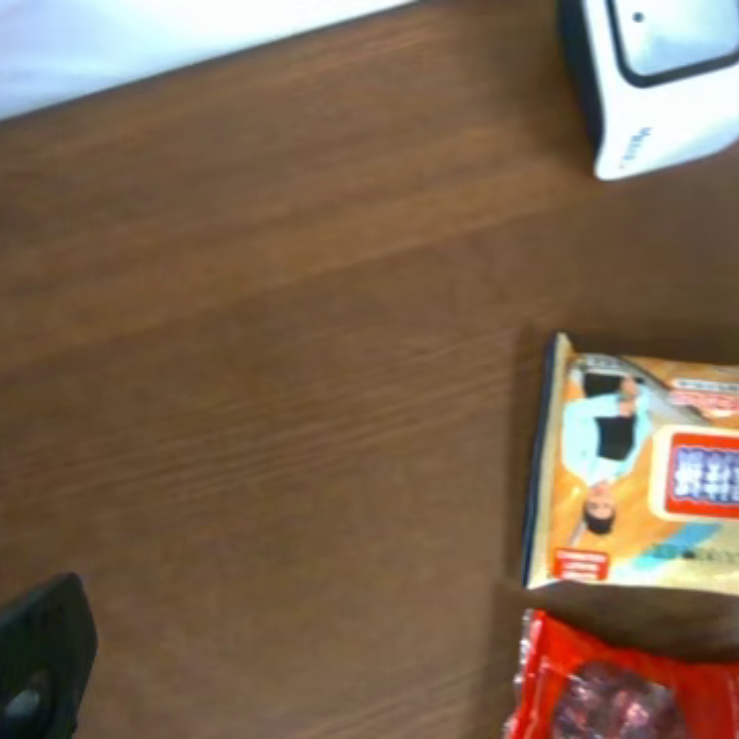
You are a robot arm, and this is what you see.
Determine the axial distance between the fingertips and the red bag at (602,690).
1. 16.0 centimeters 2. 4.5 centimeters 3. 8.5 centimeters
1

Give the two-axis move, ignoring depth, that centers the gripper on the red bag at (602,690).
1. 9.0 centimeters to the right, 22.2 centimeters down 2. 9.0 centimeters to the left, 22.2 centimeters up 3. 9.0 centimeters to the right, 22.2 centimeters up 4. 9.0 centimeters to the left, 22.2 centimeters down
1

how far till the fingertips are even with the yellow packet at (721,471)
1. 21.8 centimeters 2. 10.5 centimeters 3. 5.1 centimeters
1

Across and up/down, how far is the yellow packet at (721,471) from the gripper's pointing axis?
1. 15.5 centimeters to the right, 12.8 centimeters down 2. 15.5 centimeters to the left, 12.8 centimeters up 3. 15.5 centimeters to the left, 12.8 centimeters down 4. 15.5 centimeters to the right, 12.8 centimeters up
1

